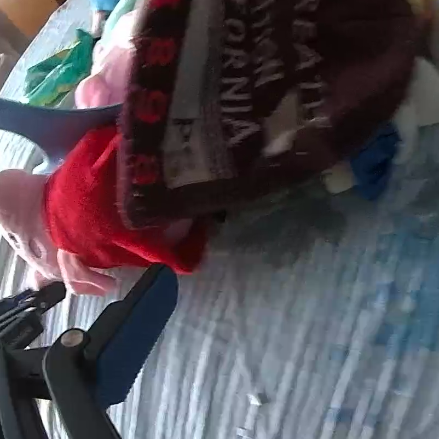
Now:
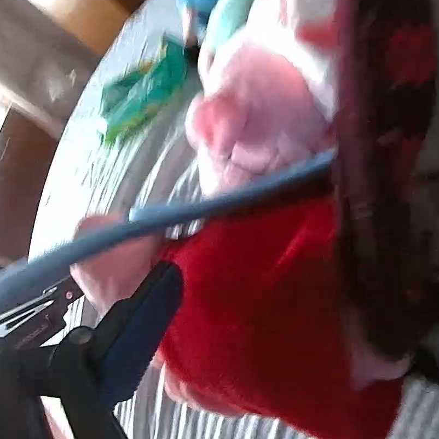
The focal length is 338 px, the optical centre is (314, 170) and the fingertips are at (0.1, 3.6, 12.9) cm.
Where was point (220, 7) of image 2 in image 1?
[115, 11]
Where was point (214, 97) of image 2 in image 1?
[93, 78]
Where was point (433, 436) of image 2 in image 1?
[226, 329]
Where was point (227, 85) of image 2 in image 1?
[101, 71]
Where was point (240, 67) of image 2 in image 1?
[110, 59]
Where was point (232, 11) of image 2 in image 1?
[118, 17]
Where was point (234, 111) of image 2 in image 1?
[103, 87]
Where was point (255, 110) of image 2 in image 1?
[115, 87]
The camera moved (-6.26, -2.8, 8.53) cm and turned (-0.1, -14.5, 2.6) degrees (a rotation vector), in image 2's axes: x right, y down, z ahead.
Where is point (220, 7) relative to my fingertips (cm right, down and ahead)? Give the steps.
Match in image 1: (115, 11)
Lens distortion: too large to triangulate
Estimated depth ≈ 21.4 cm
Right of the camera ≈ -6.7 cm
Down from the camera ≈ -11.6 cm
Offset = (right, down, depth) − fingertips = (-6.7, -11.6, 21.4) − (0.1, 3.6, 12.9) = (-6.8, -15.2, 8.5) cm
Would the fingertips close on that exact spot? no
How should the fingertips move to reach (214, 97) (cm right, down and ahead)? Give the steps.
Match in image 1: (93, 78)
Lens distortion: too large to triangulate
Estimated depth ≈ 16.4 cm
Right of the camera ≈ -5.1 cm
Down from the camera ≈ -3.7 cm
Offset = (right, down, depth) − fingertips = (-5.1, -3.7, 16.4) − (0.1, 3.6, 12.9) = (-5.2, -7.3, 3.5) cm
Would the fingertips close on that exact spot? no
